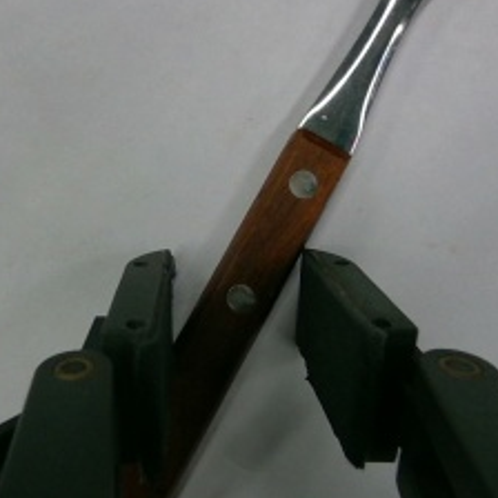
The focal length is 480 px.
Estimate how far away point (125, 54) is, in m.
0.109
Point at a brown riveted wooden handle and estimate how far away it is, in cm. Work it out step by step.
Location: (216, 339)
Edges: (193, 314), (250, 344)
Apparent span = √((250 - 193)² + (344 - 314)²) = 64 px
Real span ≈ 1.4 cm
Depth = focal length · real span / apparent span = 480 · 1.4 / 64 = 10.5 cm
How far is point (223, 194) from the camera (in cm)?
10.9
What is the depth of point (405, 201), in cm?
10.8
